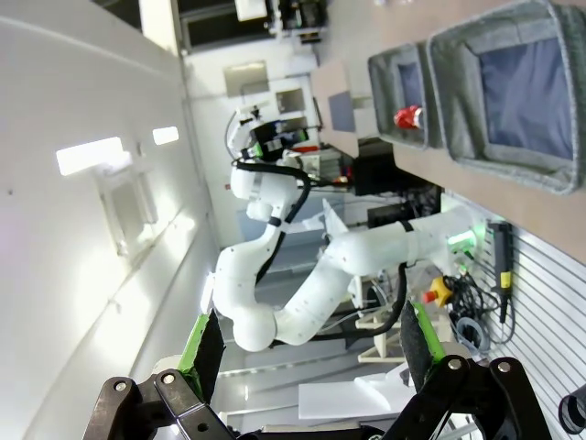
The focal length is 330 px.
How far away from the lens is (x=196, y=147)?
564.8cm

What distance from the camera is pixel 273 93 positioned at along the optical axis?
5.772 metres

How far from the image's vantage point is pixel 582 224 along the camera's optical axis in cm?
31.7

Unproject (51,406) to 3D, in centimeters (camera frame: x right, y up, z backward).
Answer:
(-130.7, -96.9, -128.2)

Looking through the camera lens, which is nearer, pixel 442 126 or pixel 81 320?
pixel 442 126

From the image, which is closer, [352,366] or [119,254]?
[119,254]

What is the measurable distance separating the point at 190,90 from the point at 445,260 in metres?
5.775

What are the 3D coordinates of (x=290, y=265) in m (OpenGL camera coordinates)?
(-0.033, -0.619, -5.495)

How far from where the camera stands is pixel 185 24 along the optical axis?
5033 millimetres

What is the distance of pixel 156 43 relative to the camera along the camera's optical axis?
4183 mm

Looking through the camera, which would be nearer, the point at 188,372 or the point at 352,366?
the point at 188,372

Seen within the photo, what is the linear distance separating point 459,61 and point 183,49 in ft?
19.785

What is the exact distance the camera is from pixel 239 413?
2804 millimetres

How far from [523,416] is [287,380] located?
12.414 feet

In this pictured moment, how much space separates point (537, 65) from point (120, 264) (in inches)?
111.57

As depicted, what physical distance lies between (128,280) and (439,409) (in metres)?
2.896

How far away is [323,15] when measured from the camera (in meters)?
4.310

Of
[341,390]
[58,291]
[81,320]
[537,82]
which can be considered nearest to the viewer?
[537,82]

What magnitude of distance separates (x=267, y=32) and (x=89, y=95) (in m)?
3.939

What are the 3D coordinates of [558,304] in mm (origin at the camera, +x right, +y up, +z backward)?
(544, -157, -516)

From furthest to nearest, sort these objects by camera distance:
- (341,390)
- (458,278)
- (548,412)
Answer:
(341,390) → (458,278) → (548,412)

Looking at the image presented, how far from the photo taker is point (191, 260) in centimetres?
434.8

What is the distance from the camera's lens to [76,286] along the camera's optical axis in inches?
73.06
